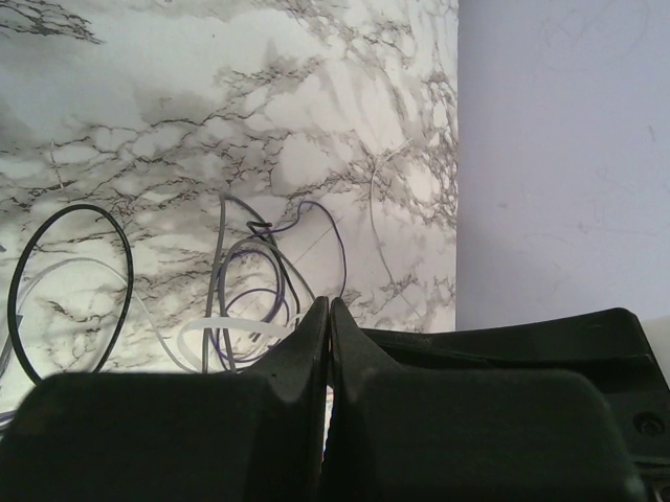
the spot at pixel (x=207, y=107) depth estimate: 0.265 metres
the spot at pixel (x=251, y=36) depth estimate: 0.293 metres
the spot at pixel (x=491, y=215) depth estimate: 0.714 metres
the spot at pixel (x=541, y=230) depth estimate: 0.672 metres
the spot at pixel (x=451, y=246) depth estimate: 0.655 metres
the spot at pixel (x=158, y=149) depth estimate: 0.238 metres
